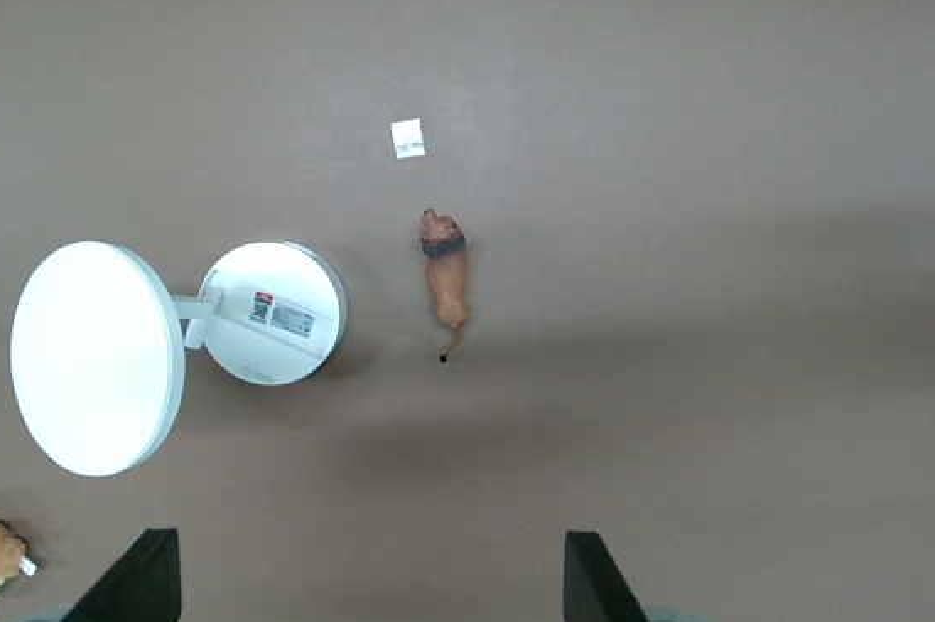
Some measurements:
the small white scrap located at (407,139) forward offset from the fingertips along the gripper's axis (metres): 0.39
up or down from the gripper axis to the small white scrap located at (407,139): up
